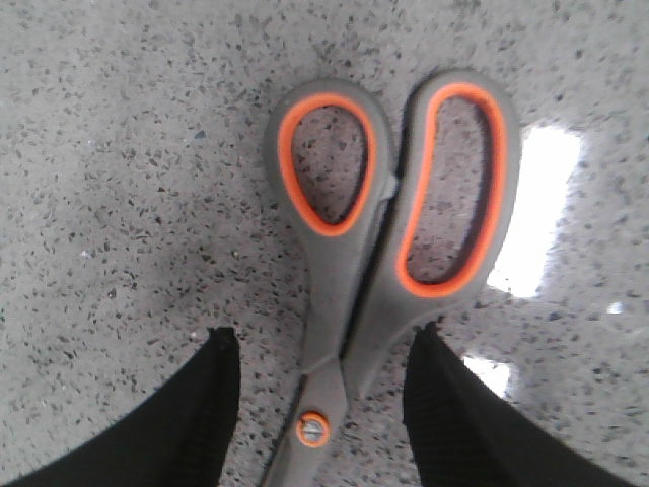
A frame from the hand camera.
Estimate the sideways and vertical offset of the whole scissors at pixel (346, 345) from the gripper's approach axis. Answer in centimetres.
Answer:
right by 0.8 centimetres, down by 2.1 centimetres
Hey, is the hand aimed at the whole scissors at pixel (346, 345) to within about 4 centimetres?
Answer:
yes
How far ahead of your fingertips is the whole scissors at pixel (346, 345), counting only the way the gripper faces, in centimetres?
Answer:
3.9 centimetres
